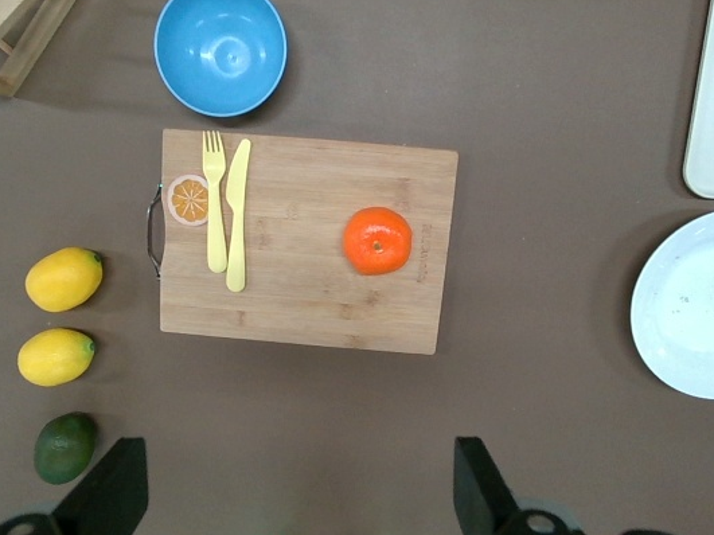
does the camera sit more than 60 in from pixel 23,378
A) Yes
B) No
B
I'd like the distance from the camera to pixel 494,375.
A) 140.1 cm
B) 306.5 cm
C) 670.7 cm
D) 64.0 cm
D
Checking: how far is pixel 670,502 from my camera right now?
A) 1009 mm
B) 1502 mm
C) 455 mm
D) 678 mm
D
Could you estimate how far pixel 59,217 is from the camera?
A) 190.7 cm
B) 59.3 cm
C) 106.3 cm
B
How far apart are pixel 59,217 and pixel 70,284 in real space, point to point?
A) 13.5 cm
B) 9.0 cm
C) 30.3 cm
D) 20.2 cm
B
